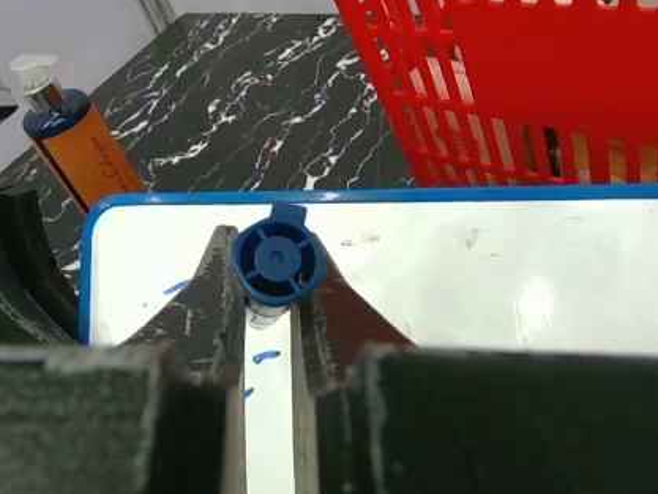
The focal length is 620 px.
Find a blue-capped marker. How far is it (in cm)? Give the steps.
Pixel: (278, 256)
Edge pixels: (259, 221), (292, 301)
Apparent span = sqrt((292 - 259)^2 + (301 - 221)^2) = 87 px
Actual span ≈ 1.3 cm
Distance = focal length * actual span / apparent span = 620 * 1.3 / 87 = 9.3 cm
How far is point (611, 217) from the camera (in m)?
0.23
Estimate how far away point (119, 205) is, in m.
0.30
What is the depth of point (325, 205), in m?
0.26
